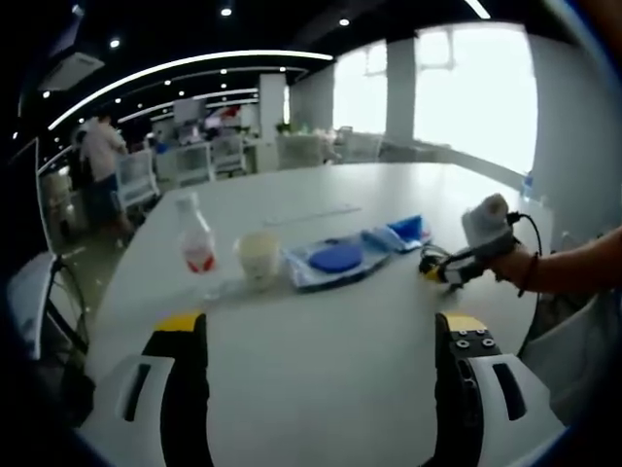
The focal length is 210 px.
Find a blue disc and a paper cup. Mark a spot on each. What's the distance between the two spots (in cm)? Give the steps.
Blue disc: pixel (340, 258), depth ≈ 39.0 cm
Paper cup: pixel (258, 247), depth ≈ 33.0 cm
Offset across the image ≈ 14.4 cm
Depth offset = 39.0 - 33.0 = 6.0 cm
Total distance = √(offset across the image² + depth offset²) = √(14.4² + 6.0²) = 15.6 cm
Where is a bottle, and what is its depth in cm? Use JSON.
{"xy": [197, 243], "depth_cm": 25.2}
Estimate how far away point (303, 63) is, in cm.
405.5
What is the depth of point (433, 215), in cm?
60.3
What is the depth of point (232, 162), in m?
2.691
